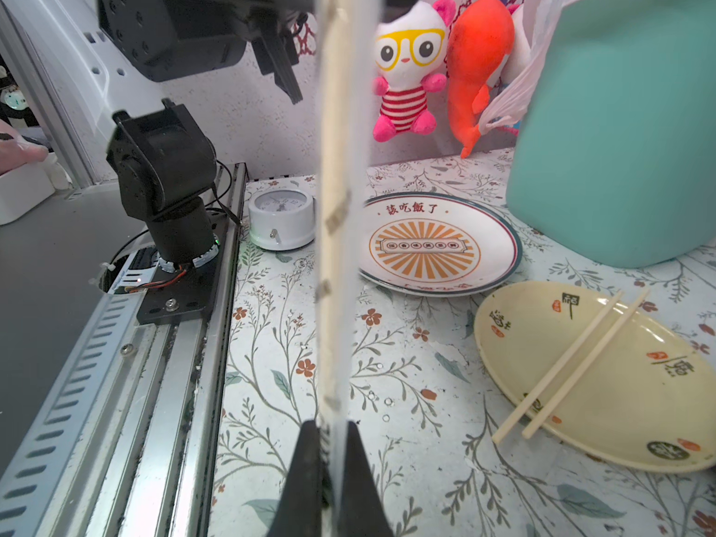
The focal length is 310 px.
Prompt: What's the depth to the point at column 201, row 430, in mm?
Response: 213 millimeters.

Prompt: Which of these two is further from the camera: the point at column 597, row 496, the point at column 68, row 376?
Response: The point at column 68, row 376.

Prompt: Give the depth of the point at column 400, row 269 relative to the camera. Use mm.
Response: 343 millimeters.

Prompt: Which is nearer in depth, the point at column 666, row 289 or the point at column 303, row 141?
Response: The point at column 666, row 289.

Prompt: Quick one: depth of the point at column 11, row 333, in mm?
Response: 274 millimeters.

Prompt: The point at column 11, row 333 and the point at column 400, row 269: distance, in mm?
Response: 396 millimeters.

